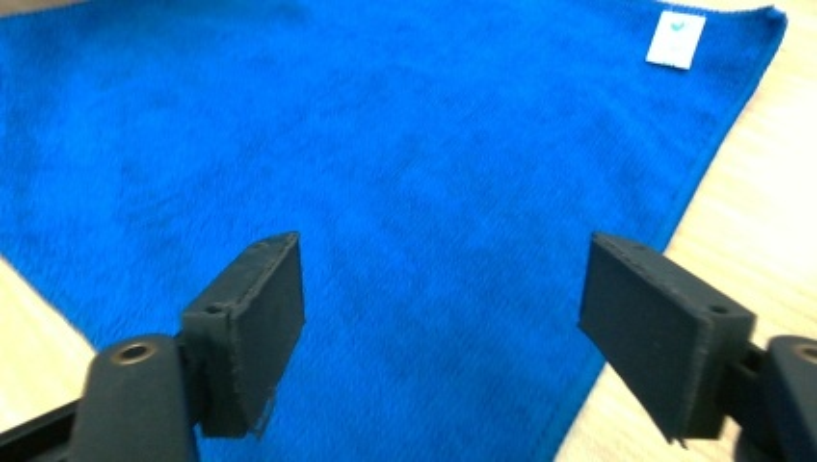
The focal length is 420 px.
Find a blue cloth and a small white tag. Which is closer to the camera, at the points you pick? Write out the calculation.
Blue cloth: pixel (415, 193), depth ≈ 16.9 cm
Small white tag: pixel (677, 37), depth ≈ 21.6 cm
Compare the depths: 16.9 < 21.6
Answer: blue cloth
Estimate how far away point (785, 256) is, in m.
0.157
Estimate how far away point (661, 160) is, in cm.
18.0
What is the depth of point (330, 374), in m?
0.131
